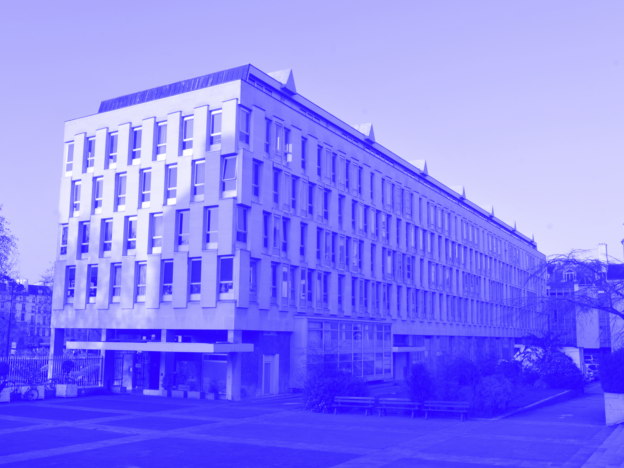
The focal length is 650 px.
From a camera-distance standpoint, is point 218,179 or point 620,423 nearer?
point 620,423

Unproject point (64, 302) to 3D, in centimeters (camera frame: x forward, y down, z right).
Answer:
(3999, 427, -1537)

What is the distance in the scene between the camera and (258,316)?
34518 mm

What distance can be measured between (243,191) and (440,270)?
34.9 metres

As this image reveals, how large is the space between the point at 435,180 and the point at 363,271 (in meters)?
22.9

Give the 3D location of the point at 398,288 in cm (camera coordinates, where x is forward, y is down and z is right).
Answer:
(5442, 459, 723)

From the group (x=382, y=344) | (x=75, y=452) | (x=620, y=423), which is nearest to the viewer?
(x=75, y=452)

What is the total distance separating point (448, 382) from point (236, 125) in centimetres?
1708

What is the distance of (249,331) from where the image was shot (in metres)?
35.3

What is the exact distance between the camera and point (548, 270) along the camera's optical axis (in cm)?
2417

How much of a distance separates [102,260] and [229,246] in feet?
31.6

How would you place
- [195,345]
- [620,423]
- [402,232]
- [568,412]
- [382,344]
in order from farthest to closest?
[402,232]
[382,344]
[195,345]
[568,412]
[620,423]

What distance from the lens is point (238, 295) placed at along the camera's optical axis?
33.0 m

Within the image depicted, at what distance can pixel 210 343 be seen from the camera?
31.7 metres

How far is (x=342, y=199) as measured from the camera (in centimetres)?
4570

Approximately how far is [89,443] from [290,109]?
1021 inches

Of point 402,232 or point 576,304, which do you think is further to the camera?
point 402,232

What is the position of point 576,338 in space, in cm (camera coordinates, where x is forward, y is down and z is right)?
(6919, 1105, 2799)

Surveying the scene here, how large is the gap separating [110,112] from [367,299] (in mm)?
22194

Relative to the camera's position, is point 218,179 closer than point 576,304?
No

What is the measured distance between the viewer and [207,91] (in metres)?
35.7

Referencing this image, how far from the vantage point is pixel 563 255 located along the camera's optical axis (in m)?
23.7

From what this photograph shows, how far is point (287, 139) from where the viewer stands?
1538 inches
